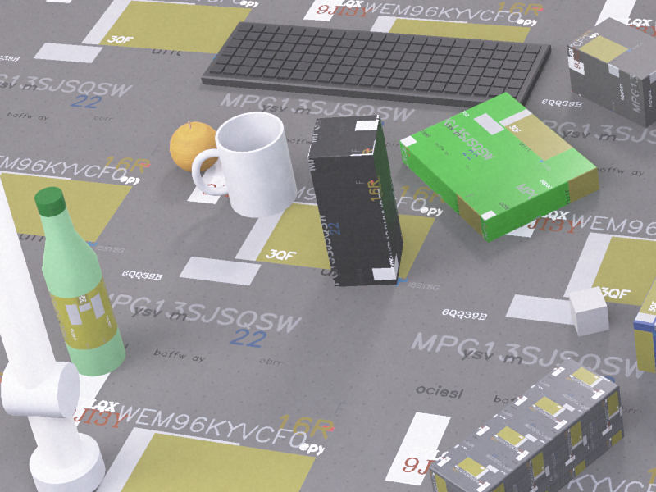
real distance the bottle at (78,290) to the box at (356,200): 1.0 ft
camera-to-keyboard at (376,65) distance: 8.7 ft
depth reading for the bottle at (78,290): 7.3 ft
